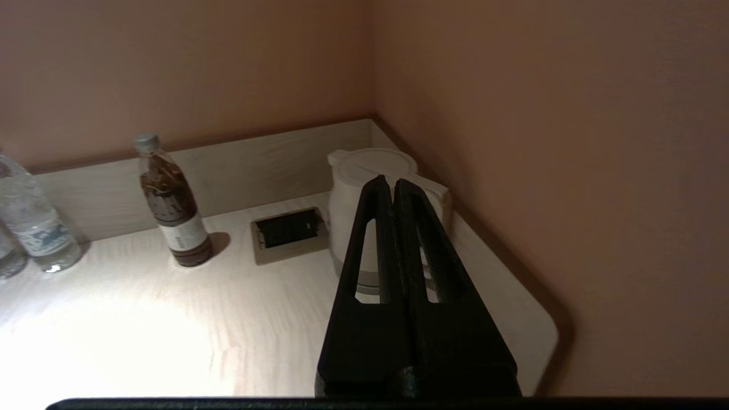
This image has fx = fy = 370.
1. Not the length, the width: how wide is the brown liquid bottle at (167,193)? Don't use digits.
Sixty-three millimetres
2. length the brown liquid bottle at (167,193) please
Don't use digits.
Two hundred twenty-six millimetres
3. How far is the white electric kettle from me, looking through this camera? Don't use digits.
Four hundred ninety-one millimetres
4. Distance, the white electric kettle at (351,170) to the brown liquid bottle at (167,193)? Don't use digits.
Two hundred seventy-five millimetres
